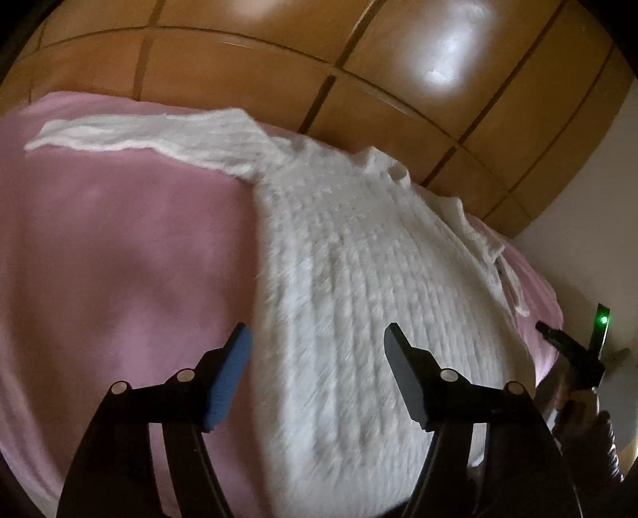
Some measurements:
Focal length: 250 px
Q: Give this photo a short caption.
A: White knitted garment on a bed
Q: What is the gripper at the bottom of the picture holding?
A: Nothing, its jaws are empty
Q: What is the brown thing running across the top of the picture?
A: It is a shiny brown padded panel divided into squares, which looks like a headboard.
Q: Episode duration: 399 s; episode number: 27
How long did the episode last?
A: The episode lasted 399 seconds.
Q: Give the depth of pixel (x=197, y=317) relative to the camera.
A: ~15.2 cm
